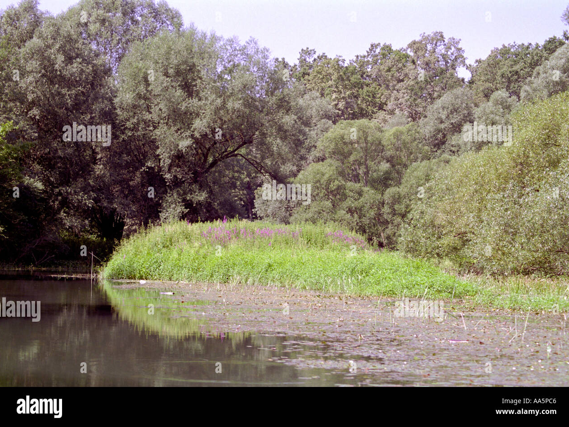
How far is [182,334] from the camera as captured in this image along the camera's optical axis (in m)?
9.88

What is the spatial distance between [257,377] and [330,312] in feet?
19.4

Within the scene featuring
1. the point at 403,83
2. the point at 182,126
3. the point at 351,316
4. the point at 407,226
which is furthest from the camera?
the point at 403,83

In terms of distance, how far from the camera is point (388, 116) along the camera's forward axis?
55.5 m

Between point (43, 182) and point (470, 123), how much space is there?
1240 inches

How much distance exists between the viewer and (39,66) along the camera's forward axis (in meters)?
31.4

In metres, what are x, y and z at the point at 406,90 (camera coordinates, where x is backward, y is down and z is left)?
(-58.99, -12.49, -12.40)

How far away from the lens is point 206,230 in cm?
2478

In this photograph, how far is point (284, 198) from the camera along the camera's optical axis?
131ft

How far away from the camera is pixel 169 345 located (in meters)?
8.85

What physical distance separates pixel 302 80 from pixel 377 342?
54.2 m

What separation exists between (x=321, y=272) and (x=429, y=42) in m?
52.8

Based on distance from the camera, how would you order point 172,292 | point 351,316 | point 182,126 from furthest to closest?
point 182,126 → point 172,292 → point 351,316

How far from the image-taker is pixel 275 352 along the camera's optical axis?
27.1ft

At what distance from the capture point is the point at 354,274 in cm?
1746

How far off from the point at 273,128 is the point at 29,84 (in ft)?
46.0

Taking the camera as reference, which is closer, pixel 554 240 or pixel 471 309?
pixel 471 309

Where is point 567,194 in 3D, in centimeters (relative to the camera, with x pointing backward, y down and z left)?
(-1657, -55, -809)

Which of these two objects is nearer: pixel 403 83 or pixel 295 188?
pixel 295 188

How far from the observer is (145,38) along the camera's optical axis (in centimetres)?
4438

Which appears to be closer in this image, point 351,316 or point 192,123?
point 351,316

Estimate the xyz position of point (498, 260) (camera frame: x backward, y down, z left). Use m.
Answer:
(-19.23, 1.57, -7.10)

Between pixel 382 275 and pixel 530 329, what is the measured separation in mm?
6477
